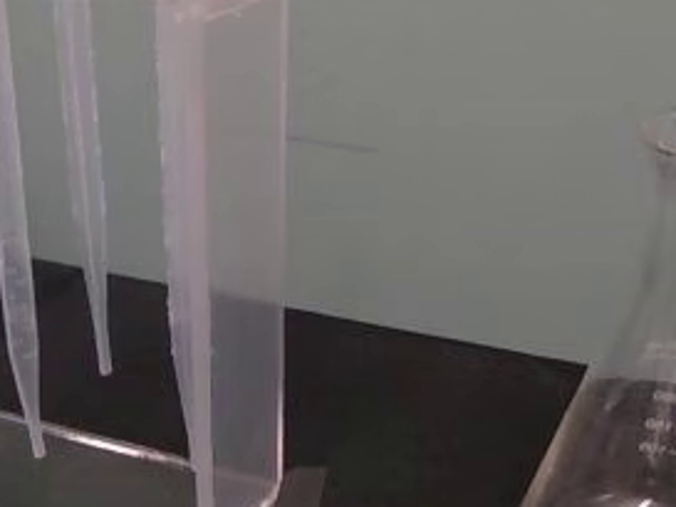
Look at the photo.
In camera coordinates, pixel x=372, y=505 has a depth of 33 cm.
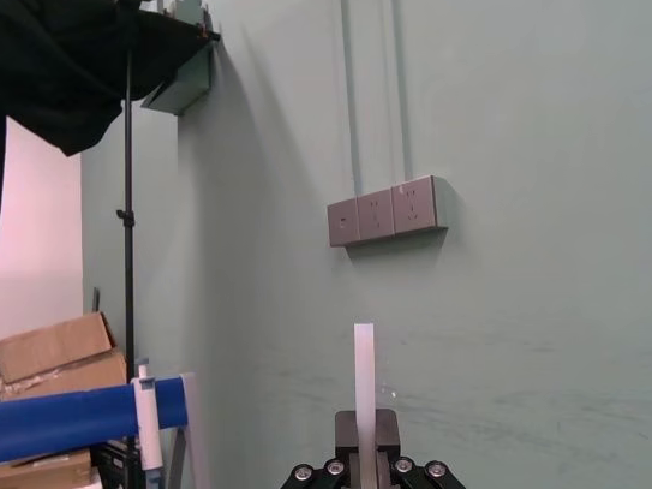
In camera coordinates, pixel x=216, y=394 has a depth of 135 cm.
